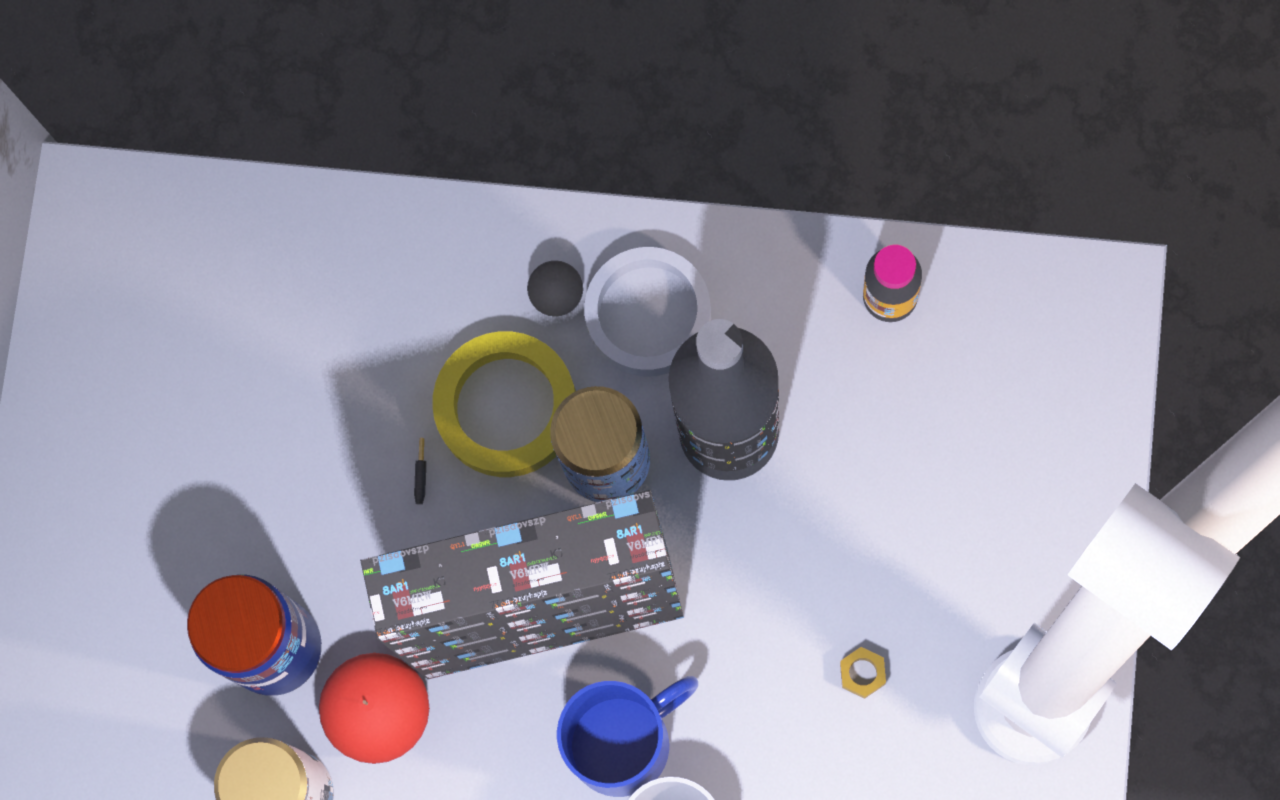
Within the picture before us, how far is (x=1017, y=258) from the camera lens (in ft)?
6.746

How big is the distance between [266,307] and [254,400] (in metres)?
0.074

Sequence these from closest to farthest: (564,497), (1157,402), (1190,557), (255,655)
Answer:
(1190,557) < (255,655) < (564,497) < (1157,402)

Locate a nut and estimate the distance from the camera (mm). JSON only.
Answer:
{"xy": [874, 661], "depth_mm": 1982}

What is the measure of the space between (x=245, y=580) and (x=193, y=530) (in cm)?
17.9

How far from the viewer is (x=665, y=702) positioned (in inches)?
75.21

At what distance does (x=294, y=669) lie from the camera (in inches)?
76.87

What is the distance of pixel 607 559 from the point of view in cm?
176.3

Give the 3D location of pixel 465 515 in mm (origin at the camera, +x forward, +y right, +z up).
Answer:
(2038, -132, -87)

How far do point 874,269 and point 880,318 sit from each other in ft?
0.269

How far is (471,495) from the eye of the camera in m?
2.041

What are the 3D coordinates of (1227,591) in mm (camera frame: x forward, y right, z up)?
(2684, 586, -191)

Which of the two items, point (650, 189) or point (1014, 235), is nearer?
point (1014, 235)

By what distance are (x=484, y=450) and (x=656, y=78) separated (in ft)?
2.940

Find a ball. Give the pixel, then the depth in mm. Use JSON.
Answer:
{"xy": [555, 288], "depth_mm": 2027}

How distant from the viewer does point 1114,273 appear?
6.725 feet

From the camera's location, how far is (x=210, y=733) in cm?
201.4

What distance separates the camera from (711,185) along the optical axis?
2.798 meters

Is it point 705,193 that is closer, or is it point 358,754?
point 358,754
